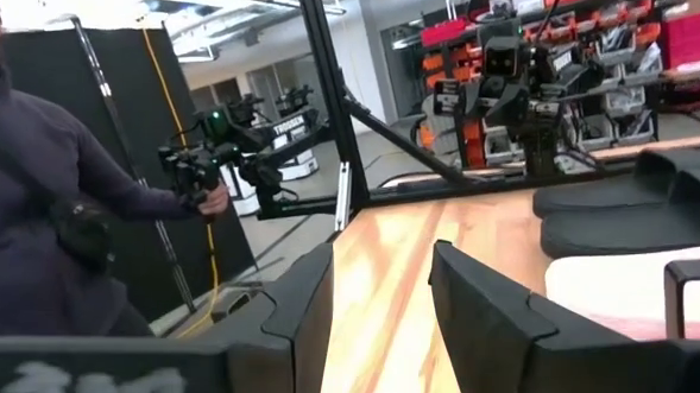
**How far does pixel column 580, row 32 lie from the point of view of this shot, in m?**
1.86 m

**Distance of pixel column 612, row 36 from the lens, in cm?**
182 cm

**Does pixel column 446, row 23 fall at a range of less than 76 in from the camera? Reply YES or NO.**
NO

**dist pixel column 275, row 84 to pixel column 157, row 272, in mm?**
3314 mm

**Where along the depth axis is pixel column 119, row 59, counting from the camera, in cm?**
200 cm

